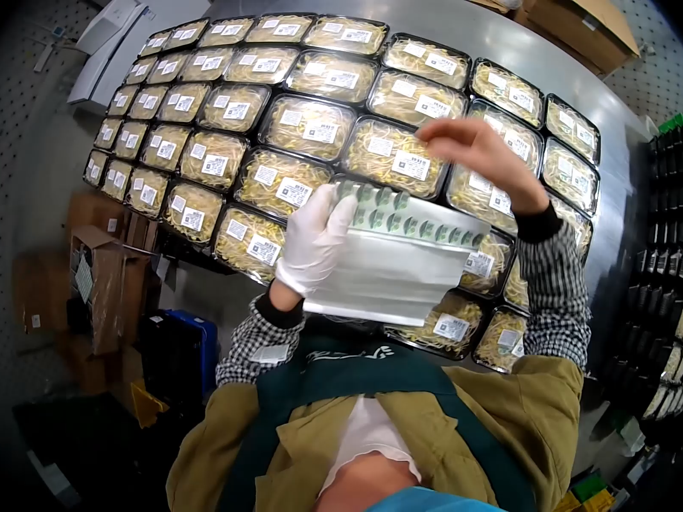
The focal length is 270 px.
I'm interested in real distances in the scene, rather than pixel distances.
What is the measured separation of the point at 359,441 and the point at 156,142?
2.433 ft

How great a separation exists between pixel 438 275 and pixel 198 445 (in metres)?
0.354

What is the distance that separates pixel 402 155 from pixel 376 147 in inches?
1.94

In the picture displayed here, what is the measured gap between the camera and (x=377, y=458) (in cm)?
17.0

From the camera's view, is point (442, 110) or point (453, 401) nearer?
point (453, 401)

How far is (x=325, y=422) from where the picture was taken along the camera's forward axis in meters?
0.206

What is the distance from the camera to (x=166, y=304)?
5.364ft

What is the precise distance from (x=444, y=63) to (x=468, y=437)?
2.020 feet

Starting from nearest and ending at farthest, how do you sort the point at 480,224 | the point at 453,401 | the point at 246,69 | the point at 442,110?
the point at 453,401 < the point at 480,224 < the point at 442,110 < the point at 246,69

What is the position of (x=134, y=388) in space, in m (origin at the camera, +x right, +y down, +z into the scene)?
(-1.609, 1.025, 1.380)

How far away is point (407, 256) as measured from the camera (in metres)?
0.317

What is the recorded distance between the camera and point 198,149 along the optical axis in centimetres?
48.7

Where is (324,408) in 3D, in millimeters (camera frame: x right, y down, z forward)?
(-17, 152, 231)

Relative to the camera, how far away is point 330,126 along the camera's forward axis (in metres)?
0.449

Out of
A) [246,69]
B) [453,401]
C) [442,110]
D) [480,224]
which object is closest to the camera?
[453,401]

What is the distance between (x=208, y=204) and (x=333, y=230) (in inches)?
14.96

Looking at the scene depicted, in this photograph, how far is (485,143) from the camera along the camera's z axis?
227 mm

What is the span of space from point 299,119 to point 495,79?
16.64 inches

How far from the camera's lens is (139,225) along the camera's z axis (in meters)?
1.555

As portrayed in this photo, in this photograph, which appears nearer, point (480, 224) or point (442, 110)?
point (480, 224)

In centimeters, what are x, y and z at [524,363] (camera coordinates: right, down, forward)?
(22.2, 12.9, 24.3)

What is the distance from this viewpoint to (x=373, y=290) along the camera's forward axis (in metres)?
0.371
